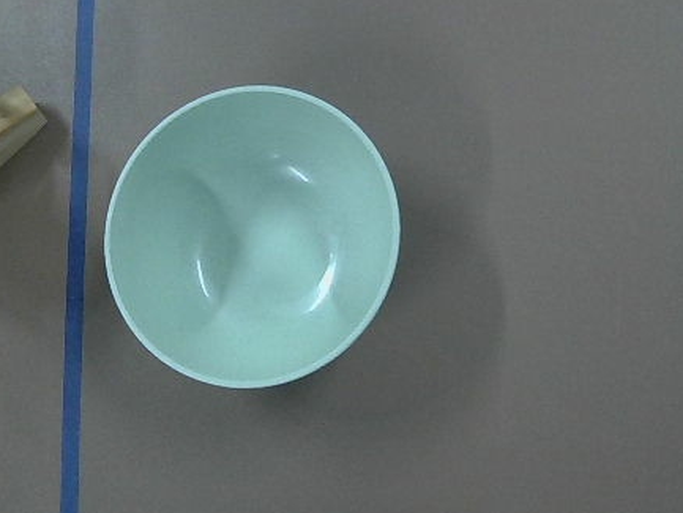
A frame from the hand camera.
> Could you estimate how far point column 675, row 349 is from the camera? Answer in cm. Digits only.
33.8
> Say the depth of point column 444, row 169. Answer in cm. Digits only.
36.9
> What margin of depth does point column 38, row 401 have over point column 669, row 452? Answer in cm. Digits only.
5.6
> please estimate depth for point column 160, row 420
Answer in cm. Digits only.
37.6
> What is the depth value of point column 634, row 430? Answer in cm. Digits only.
33.6
